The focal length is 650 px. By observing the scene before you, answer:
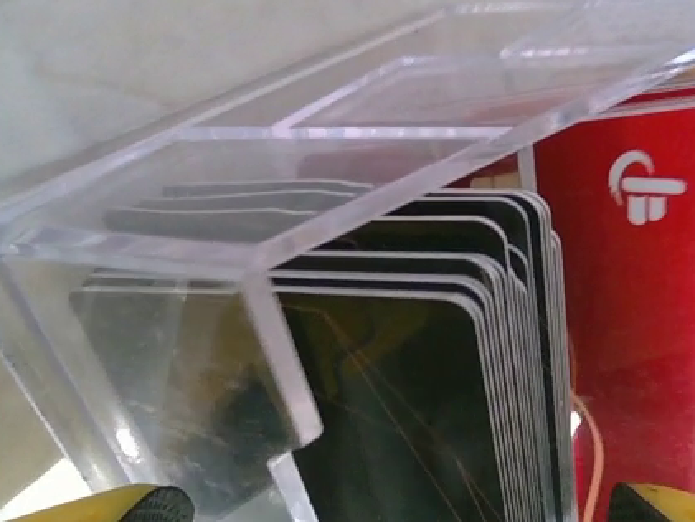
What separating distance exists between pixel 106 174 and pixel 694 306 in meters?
0.091

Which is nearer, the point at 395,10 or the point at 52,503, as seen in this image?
the point at 52,503

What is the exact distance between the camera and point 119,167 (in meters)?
0.095

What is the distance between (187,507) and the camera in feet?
0.311

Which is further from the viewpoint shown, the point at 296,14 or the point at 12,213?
the point at 296,14

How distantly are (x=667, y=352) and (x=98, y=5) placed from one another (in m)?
0.101

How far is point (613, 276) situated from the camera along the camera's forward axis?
10.4cm

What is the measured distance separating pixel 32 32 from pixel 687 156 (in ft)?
0.299

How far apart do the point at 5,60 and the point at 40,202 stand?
1.8 cm

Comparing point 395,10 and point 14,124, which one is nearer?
point 14,124

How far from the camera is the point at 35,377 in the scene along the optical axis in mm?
95

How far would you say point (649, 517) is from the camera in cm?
7.6

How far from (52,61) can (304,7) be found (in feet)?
0.138

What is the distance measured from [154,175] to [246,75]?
0.025 meters

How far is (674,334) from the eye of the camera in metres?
0.103

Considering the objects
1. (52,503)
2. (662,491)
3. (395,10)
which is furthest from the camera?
(395,10)

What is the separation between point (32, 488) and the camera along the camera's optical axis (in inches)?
3.89

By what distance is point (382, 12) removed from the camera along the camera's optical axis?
0.396 ft

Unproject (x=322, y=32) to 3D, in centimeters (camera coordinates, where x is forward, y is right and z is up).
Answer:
(11.3, -0.4, 4.0)

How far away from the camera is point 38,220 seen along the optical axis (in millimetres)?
86

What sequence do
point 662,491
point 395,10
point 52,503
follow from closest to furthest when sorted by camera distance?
point 662,491 → point 52,503 → point 395,10

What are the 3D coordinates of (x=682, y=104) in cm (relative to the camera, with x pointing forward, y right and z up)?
(9.1, 4.8, 2.3)

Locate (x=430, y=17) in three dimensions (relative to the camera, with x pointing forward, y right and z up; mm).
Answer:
(129, 17, 48)
